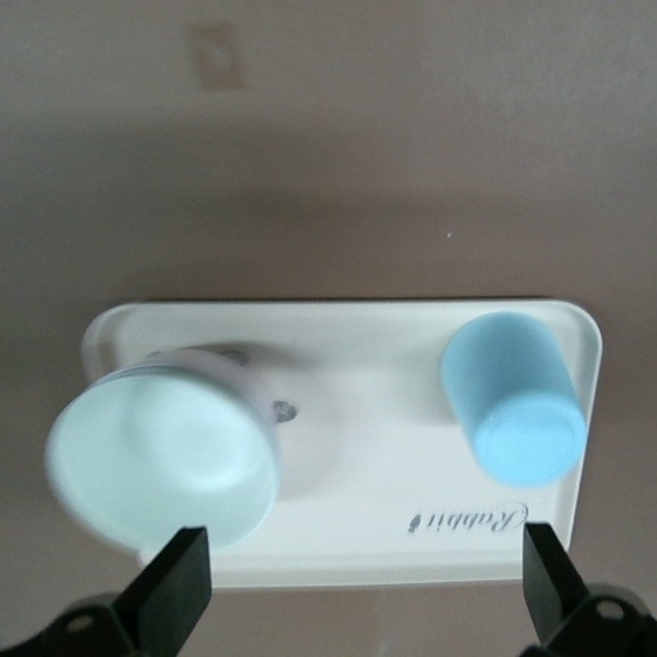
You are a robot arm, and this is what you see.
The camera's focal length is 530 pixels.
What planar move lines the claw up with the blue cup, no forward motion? Right: 61 mm and up: 28 mm.
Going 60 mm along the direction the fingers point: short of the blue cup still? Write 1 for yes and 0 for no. 1
